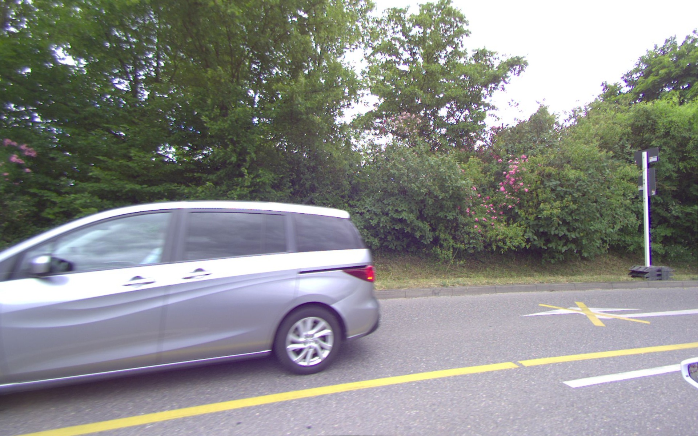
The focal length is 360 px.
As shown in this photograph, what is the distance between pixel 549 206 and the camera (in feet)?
28.0

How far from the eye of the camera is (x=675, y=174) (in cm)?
1050

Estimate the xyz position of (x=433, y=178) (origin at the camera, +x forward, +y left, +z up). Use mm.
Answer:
(8130, -1850, 913)

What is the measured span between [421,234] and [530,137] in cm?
502

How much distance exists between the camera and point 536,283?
24.9 feet

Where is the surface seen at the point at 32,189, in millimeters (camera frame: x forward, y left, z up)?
(7450, 6639, 614)

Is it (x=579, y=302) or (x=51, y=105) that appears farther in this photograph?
(x=51, y=105)

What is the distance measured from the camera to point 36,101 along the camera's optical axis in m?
7.10

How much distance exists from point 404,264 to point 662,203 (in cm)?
1140

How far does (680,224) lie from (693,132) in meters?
3.03

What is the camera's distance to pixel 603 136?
10.3 m

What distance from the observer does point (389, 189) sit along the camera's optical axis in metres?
9.32

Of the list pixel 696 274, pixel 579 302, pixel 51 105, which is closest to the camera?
pixel 579 302

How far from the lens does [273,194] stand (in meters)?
7.85

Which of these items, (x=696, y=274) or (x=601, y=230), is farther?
(x=601, y=230)

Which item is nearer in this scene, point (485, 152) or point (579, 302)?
point (579, 302)

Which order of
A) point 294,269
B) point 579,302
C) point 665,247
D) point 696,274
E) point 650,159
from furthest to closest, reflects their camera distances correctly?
point 665,247 → point 650,159 → point 696,274 → point 579,302 → point 294,269

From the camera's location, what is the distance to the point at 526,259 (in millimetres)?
10213

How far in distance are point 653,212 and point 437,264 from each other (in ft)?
24.2

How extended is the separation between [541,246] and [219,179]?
8.55 m

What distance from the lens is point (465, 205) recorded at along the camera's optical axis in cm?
940

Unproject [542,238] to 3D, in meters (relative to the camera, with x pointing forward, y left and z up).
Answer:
(10.24, -5.45, -0.49)

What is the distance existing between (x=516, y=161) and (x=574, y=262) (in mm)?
3515
